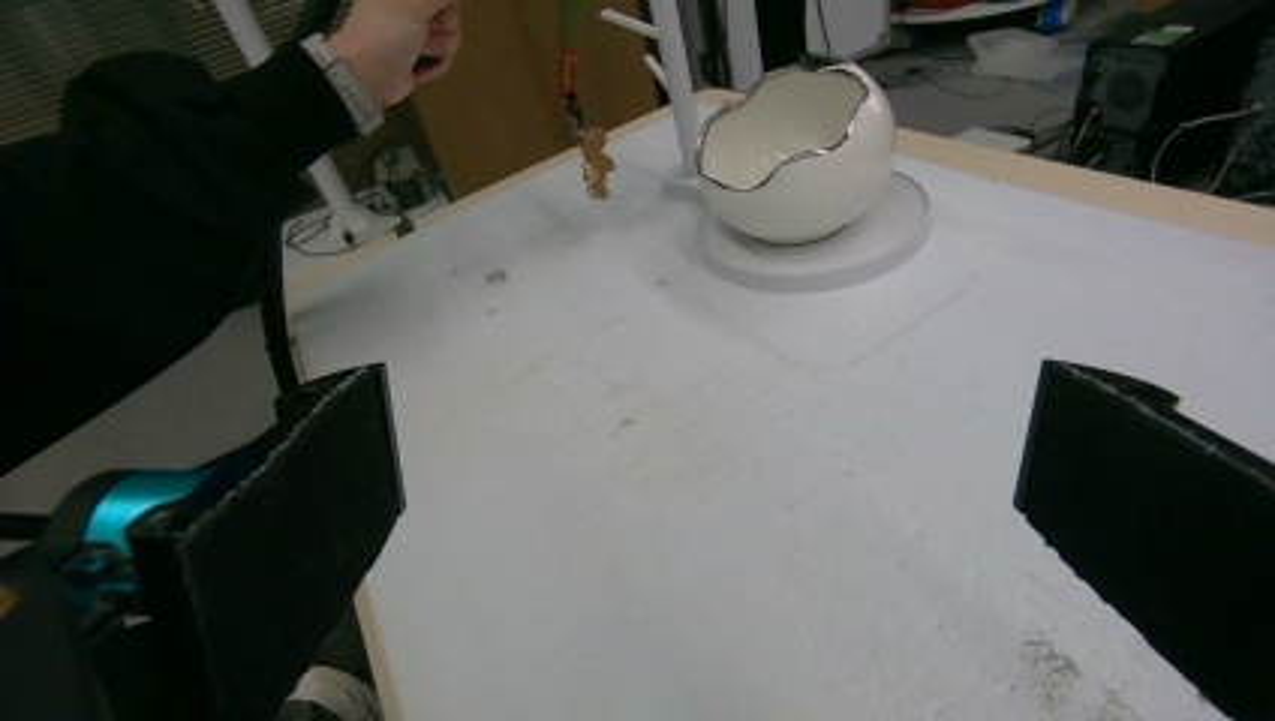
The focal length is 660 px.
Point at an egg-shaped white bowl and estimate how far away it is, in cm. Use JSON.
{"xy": [825, 178], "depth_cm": 39.8}
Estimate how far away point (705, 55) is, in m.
1.717
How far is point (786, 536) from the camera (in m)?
0.297
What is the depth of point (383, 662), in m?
0.294
